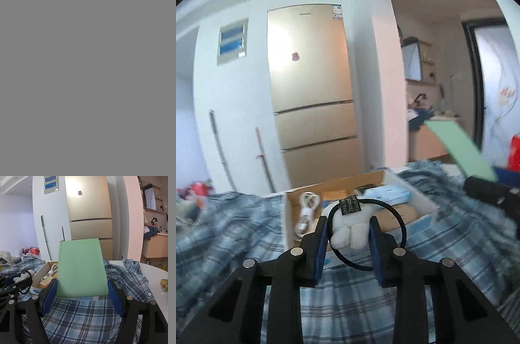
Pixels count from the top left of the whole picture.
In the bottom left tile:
<question>Give me the depth of the green pouch located at (x=82, y=267). [inches] Number only.</question>
<answer>4.9</answer>
<question>Does the width of the green pouch located at (x=82, y=267) exceed 4 inches? Answer yes or no.</question>
<answer>No.</answer>
